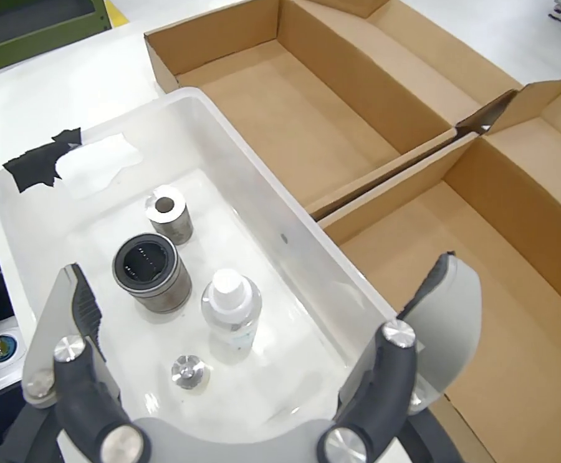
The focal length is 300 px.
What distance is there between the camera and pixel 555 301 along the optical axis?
311mm

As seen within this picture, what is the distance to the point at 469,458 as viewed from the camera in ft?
0.689

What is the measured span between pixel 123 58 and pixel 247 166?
0.351m

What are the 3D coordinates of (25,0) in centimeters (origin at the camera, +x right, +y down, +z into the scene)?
(-79.1, -73.0, 81.1)

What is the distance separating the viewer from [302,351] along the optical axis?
268 millimetres

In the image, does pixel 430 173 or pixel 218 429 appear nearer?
pixel 218 429

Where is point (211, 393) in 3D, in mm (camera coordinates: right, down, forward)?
(-60, 138, 242)

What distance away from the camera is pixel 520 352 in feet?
0.925

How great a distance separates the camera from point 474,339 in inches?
3.27

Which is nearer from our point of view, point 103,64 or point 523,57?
point 103,64

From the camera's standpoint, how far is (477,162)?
328 millimetres

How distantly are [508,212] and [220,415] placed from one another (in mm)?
347

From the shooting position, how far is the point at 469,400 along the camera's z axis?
10.15 inches

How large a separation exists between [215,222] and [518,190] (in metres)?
0.308

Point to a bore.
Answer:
(165,204)

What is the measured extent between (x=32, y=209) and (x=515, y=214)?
47.4cm

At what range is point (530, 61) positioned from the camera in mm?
1646

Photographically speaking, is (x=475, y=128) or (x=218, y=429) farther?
(x=475, y=128)
